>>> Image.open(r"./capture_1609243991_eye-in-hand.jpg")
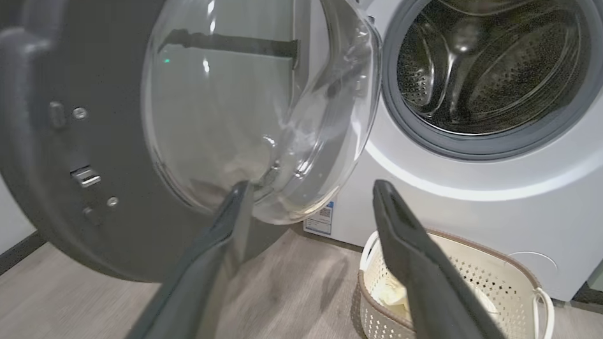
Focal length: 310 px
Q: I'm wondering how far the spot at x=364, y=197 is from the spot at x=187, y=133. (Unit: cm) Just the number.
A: 49.3
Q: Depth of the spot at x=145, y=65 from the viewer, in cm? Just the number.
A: 22.7
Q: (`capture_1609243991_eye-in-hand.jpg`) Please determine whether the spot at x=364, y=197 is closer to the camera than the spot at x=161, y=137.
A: no
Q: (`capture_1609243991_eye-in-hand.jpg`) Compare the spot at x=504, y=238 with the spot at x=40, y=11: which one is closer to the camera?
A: spot at x=40, y=11
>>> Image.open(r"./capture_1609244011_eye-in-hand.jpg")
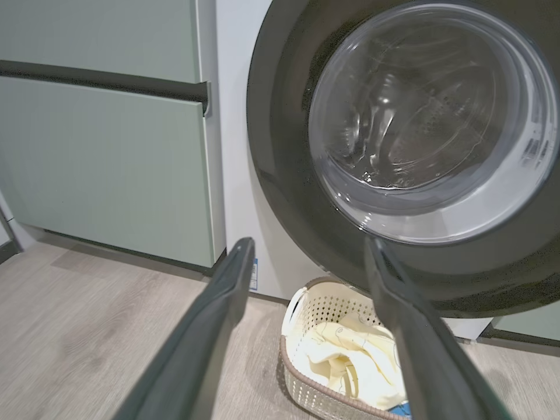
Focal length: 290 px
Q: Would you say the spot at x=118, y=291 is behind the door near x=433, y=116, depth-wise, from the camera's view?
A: yes
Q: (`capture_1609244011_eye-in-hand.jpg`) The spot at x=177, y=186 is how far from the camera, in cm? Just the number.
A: 61.3
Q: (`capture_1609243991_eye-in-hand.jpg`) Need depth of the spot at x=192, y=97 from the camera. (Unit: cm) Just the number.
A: 26.6
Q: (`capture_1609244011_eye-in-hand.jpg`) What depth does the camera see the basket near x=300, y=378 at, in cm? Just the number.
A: 43.8
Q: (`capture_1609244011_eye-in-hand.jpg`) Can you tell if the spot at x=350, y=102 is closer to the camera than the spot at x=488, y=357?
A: yes
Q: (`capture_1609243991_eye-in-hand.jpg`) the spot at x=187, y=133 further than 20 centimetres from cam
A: yes
